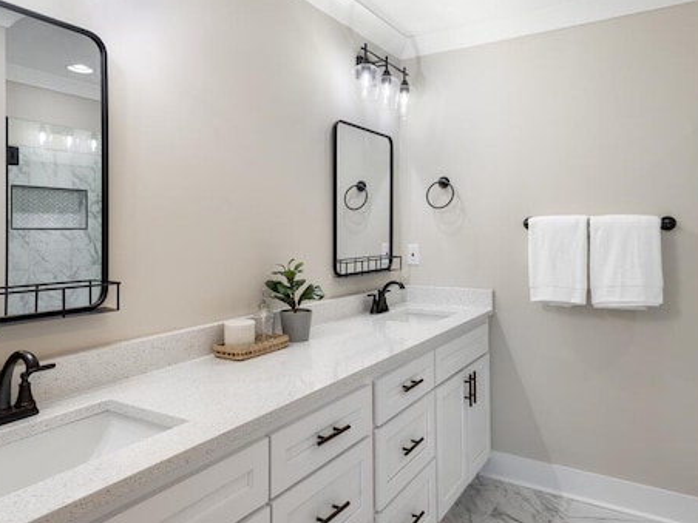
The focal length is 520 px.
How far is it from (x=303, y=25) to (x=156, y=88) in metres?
0.89

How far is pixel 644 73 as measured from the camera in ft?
7.72

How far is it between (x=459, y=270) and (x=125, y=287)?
5.98 feet

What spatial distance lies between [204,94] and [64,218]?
66 centimetres

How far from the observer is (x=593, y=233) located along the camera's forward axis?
2351mm

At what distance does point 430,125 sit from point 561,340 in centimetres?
134

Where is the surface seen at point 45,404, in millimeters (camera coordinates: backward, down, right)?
(-1265, 350, -740)

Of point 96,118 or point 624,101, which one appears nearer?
point 96,118

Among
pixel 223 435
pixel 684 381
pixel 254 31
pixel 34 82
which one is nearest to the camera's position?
pixel 223 435

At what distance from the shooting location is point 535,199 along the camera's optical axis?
2.61 m

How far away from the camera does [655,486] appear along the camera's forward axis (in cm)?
237

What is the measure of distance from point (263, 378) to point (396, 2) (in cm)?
192

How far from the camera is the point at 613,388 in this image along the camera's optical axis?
2.45 meters

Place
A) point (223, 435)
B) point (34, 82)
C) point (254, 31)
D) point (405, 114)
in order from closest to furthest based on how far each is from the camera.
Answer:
point (223, 435) → point (34, 82) → point (254, 31) → point (405, 114)

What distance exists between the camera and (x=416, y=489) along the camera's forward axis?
1879 mm

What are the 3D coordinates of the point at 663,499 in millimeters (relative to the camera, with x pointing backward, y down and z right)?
(-2345, 1075, 1421)

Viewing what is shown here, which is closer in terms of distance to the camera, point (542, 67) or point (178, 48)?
point (178, 48)

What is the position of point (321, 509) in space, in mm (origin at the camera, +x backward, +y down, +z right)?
(-1376, 659, -72)

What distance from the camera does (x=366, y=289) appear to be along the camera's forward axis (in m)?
2.70

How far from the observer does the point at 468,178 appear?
2.79 m

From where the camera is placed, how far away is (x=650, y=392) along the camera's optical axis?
2377 millimetres

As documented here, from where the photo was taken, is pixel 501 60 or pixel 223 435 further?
pixel 501 60

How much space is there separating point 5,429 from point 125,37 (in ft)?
3.55
